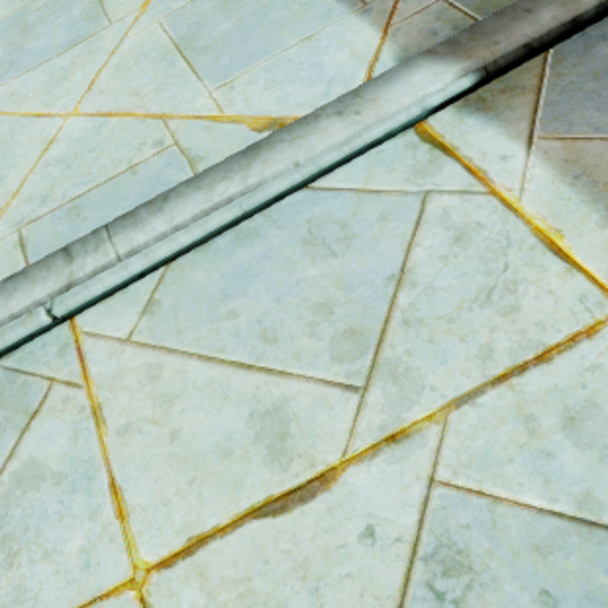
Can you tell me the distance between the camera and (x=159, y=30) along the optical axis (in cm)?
263

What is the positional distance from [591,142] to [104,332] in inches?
57.0

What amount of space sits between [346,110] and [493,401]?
95cm

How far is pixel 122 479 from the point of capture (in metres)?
1.58

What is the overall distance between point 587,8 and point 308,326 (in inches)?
50.7

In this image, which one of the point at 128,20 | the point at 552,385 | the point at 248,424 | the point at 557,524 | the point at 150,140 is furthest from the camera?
the point at 128,20

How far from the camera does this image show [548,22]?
1.92m

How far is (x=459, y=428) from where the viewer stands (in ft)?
4.83

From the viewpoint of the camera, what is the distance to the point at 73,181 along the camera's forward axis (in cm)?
222

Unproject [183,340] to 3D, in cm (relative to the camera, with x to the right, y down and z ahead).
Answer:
(-34, 9, 175)

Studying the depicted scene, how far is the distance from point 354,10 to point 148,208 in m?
1.16

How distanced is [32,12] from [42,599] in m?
2.90

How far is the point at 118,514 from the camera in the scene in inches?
60.4

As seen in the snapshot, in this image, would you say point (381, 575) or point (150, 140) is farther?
point (150, 140)

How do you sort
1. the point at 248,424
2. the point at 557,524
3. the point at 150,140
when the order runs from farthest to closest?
1. the point at 150,140
2. the point at 248,424
3. the point at 557,524

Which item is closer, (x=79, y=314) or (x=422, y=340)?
(x=422, y=340)

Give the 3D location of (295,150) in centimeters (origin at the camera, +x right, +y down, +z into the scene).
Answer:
(-3, -48, 189)

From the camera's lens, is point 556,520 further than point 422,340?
No

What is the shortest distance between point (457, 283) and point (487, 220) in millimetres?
206

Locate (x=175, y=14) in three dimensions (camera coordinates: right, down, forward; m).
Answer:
(-0.58, -1.33, 2.67)

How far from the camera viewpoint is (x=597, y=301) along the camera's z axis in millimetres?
1549

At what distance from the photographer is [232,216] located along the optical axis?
73.4 inches

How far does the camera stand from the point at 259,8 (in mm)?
2515
